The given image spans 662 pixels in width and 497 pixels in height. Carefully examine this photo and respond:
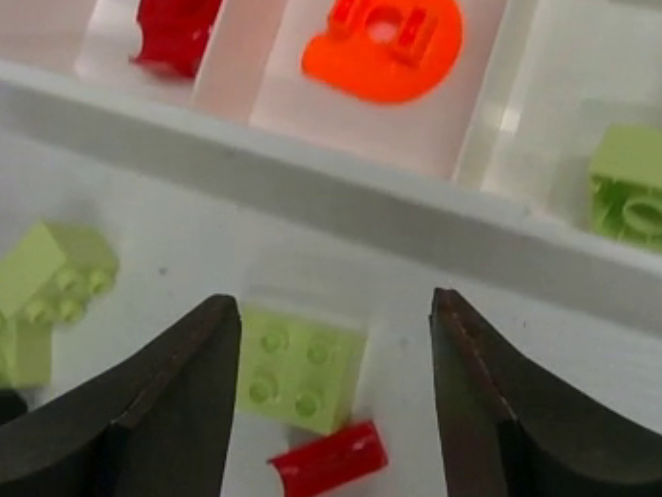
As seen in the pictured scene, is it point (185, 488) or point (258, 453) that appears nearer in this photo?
point (185, 488)

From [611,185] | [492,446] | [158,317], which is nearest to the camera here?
[492,446]

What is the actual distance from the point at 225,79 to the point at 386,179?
8.3 centimetres

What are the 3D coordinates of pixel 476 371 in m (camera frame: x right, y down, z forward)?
(0.019, 0.016, 0.100)

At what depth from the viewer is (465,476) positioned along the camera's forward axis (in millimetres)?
98

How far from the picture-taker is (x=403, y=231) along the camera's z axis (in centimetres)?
25.2

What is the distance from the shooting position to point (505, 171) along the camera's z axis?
0.239 metres

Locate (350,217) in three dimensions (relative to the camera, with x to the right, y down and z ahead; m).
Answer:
(0.007, -0.011, 0.258)

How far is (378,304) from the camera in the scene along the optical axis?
25.2 centimetres

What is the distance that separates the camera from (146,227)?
0.284 metres

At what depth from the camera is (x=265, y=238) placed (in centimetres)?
26.8

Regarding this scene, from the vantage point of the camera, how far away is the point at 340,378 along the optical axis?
235 millimetres

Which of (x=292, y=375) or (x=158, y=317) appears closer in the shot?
(x=292, y=375)

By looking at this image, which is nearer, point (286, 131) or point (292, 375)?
point (292, 375)

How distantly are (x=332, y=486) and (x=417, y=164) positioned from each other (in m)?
0.106

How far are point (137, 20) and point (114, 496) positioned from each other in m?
0.220

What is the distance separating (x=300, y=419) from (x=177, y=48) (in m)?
0.131

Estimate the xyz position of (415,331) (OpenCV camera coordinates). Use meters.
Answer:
(0.028, 0.027, 0.248)

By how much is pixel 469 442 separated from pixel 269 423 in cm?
17.6

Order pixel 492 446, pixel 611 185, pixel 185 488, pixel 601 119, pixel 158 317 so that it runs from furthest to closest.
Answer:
pixel 158 317, pixel 601 119, pixel 611 185, pixel 185 488, pixel 492 446

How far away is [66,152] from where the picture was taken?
0.299 metres

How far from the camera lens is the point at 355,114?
25.6 cm

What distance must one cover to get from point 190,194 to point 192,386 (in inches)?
7.05
